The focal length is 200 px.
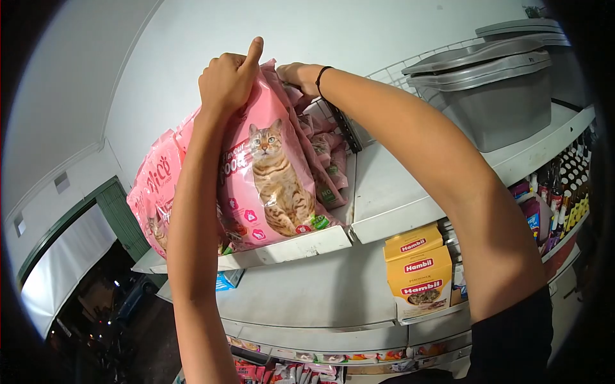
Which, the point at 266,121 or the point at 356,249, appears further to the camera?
the point at 356,249

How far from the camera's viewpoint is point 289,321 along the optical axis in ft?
1.611

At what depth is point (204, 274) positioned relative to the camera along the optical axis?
8.74 inches

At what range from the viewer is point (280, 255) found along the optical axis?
0.949 feet

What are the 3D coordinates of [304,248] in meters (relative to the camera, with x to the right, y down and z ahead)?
(0.001, 0.085, 0.271)

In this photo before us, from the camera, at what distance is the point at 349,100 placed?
8.47 inches

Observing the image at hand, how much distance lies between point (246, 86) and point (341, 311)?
0.541 meters

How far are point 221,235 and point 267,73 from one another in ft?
0.946

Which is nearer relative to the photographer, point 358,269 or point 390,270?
point 390,270

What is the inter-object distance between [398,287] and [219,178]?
32.6cm

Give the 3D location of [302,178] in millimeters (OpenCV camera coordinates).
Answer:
(-2, -12, 249)

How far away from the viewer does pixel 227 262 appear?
1.145ft

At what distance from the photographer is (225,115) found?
0.773 feet

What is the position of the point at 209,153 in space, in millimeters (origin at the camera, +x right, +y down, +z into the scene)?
(-120, -45, 229)

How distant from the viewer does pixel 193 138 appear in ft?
0.747

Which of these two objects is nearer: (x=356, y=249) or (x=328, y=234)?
(x=328, y=234)

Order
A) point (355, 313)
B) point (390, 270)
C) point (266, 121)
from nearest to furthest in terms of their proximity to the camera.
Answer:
point (266, 121), point (390, 270), point (355, 313)

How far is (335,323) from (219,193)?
427 millimetres

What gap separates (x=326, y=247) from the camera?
261mm

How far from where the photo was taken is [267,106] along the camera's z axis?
0.242m

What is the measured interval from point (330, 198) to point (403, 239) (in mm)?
161

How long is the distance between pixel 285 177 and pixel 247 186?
5.1 cm

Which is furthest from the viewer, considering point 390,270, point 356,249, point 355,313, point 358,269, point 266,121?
point 356,249
